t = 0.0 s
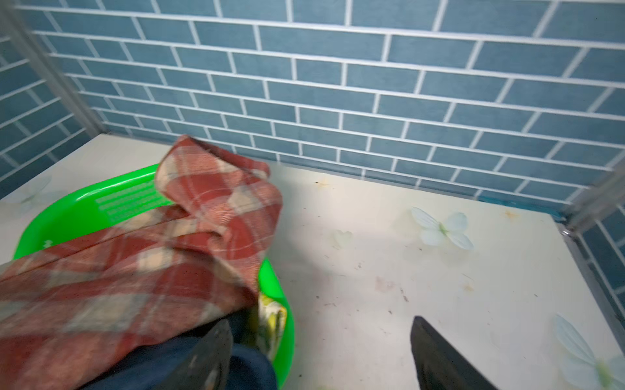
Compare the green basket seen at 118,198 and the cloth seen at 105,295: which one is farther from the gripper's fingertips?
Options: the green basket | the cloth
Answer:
the green basket
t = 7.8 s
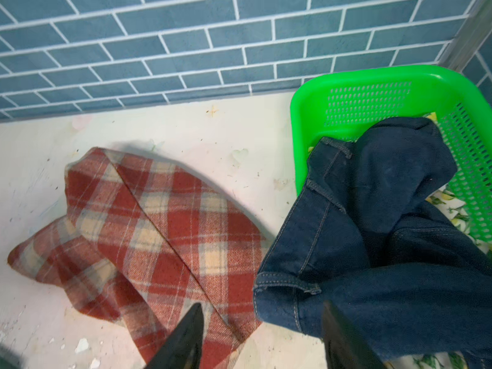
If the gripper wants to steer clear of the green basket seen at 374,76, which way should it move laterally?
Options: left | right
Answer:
left
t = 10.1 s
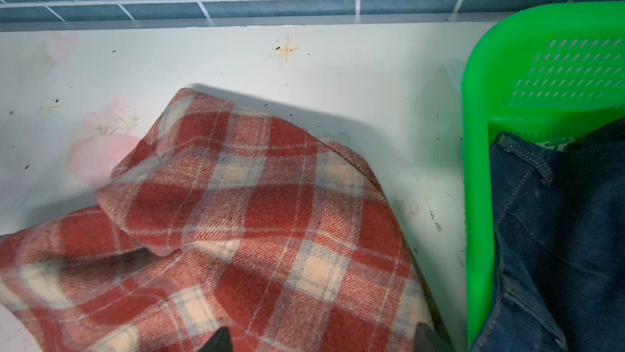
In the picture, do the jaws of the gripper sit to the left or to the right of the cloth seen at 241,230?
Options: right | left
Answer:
right
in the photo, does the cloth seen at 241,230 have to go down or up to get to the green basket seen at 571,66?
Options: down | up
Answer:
up
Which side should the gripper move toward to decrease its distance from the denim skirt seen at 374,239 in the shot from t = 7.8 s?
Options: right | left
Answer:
right
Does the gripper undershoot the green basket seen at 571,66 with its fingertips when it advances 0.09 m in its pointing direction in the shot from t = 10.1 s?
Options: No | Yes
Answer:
Yes
